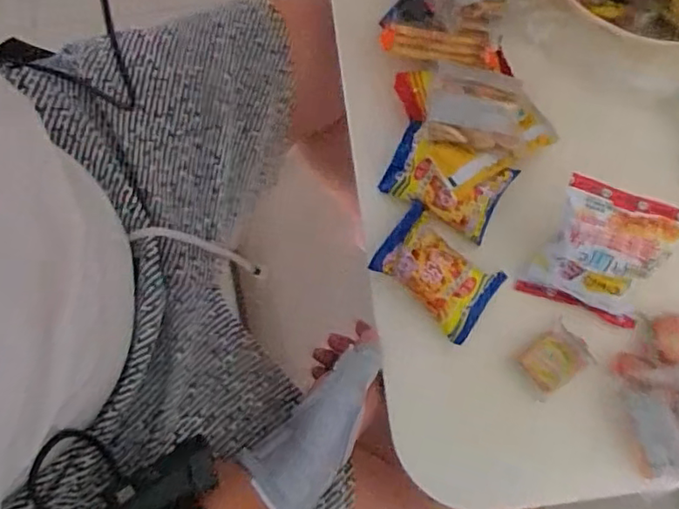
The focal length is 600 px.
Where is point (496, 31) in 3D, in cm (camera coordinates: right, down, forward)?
(14.6, -20.7, 54.5)

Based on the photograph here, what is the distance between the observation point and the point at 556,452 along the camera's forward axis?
46.6 centimetres

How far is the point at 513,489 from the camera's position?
46.9 cm

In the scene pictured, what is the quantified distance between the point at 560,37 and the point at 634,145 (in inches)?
4.74

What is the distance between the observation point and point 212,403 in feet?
1.70

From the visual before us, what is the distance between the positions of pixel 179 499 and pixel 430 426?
0.662 feet

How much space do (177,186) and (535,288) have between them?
0.33 metres

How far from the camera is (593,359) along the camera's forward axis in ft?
1.59

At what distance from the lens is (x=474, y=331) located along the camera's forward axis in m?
0.51

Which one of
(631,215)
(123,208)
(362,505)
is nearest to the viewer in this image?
(631,215)

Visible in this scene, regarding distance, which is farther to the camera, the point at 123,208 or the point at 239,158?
the point at 239,158

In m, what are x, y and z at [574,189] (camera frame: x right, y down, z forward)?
(0.181, -0.050, 0.448)

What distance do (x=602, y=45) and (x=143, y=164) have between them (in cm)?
41.9

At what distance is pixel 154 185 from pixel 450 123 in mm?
259

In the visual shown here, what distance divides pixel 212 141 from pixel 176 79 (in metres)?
0.06

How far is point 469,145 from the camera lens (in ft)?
1.58

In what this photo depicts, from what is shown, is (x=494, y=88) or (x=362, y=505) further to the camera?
(x=362, y=505)

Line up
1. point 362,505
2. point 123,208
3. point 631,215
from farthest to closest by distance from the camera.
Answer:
1. point 362,505
2. point 123,208
3. point 631,215

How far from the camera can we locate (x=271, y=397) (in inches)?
21.75

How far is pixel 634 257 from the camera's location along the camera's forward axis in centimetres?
45.1

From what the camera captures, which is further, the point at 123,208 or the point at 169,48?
the point at 169,48

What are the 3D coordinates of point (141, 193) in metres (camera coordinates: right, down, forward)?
(-0.168, -0.052, 0.517)

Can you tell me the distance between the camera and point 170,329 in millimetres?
508
